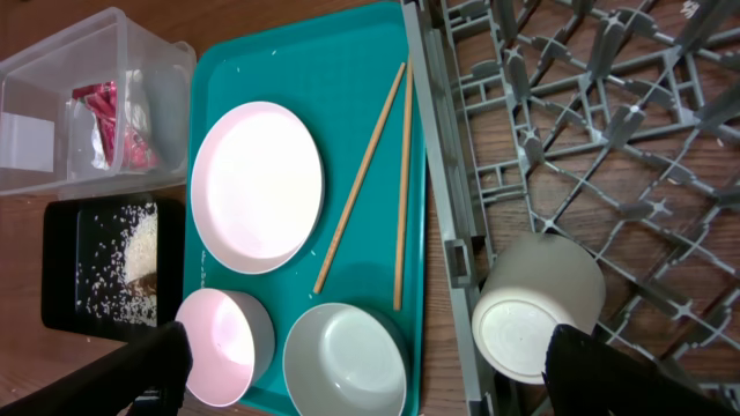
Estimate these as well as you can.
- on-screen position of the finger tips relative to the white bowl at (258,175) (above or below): below
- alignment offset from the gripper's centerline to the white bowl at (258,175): 12.4 centimetres left / 7.2 centimetres down
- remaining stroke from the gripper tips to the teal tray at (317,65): 35.1 centimetres
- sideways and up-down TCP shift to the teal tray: 5.5 centimetres left / 4.3 centimetres up
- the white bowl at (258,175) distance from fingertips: 35.5 centimetres
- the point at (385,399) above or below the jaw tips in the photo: below
